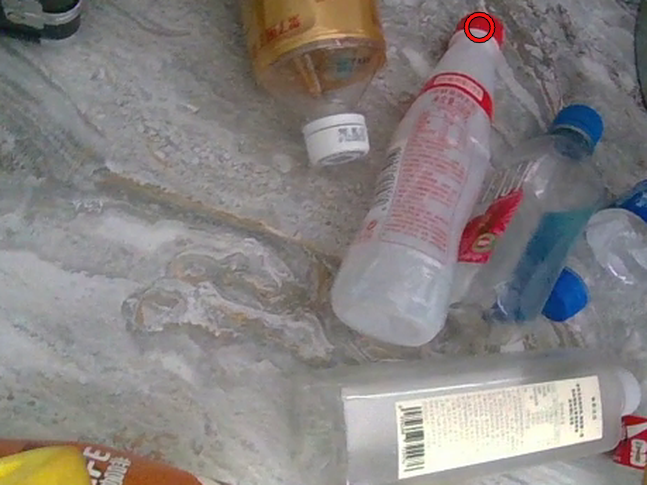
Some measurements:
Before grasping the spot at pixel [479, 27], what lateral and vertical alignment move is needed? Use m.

You'd go 0.069 meters to the right and 0.059 meters up.

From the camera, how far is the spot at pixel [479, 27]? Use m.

Close to 0.326 meters.

